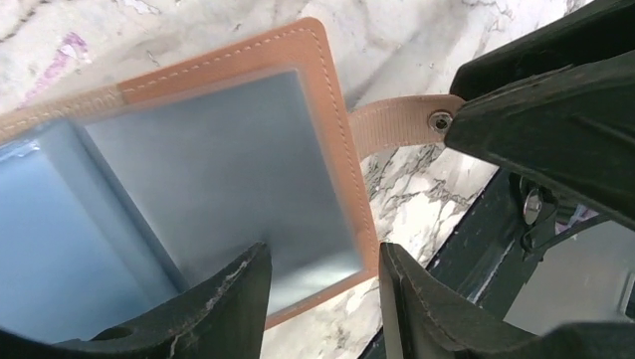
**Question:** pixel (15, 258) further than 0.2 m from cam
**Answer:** no

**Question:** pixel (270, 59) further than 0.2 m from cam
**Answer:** no

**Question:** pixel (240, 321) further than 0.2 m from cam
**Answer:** no

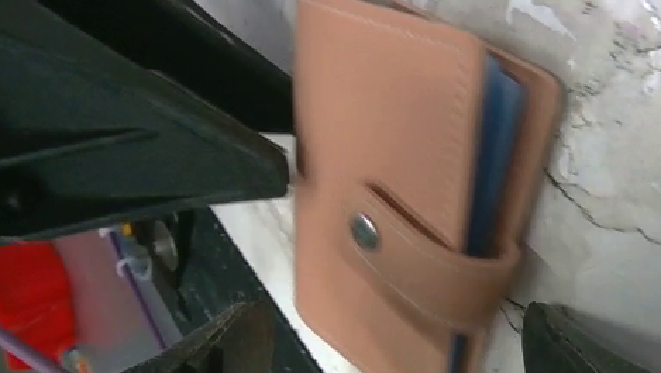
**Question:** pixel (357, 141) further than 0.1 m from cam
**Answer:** yes

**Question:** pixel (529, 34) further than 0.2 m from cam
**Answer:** no

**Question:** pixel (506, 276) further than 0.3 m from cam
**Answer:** no

